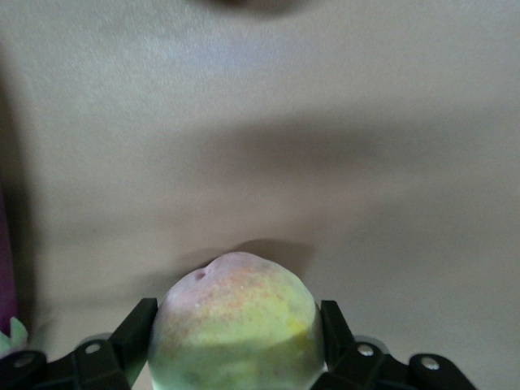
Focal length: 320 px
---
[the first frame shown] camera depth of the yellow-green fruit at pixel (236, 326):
11.9 centimetres
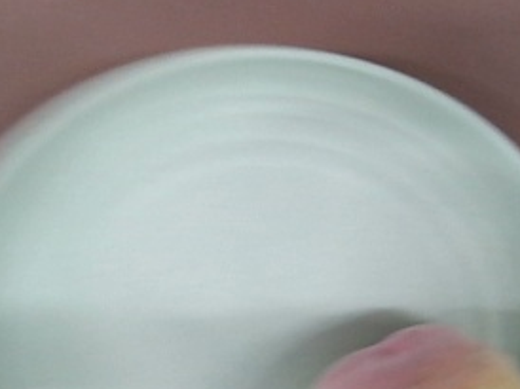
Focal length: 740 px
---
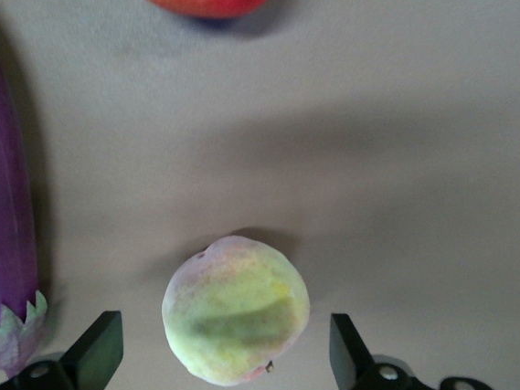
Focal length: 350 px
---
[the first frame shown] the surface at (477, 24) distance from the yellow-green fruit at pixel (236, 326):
16.4 centimetres
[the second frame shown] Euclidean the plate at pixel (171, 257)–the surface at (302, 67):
7.9 centimetres
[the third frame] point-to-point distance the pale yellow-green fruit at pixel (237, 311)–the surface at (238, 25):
14.3 centimetres
